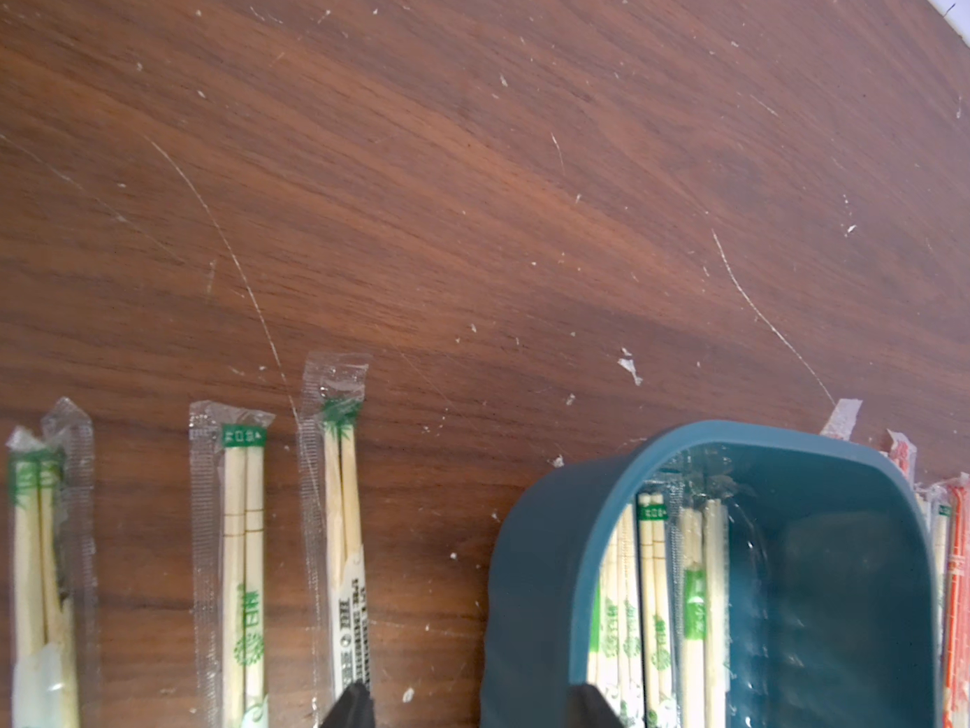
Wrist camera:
Prompt: The gripper should point straight at the teal storage box near x=831, y=702. How far must it move in each in-plane direction?
Response: 15.3 centimeters right and 9.8 centimeters down

